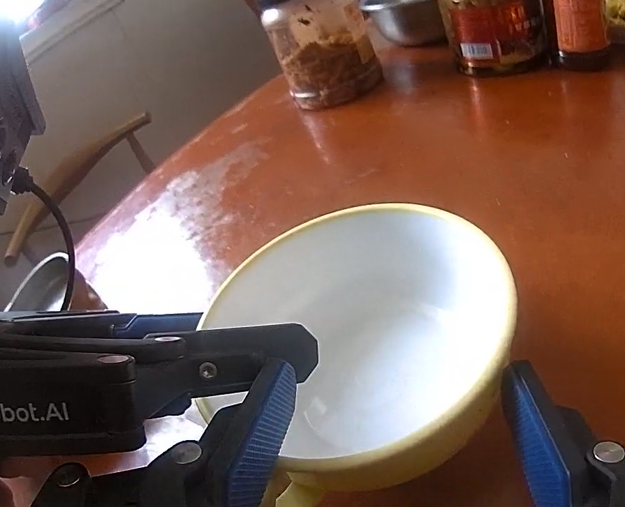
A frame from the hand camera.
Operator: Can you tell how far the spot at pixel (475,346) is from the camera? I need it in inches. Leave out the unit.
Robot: 5.3
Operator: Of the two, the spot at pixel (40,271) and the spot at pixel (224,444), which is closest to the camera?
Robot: spot at pixel (224,444)
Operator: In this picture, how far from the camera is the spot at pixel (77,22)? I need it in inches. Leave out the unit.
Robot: 34.8
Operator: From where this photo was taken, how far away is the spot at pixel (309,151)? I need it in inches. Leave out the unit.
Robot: 14.4
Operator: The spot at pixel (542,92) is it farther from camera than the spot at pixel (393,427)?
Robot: yes
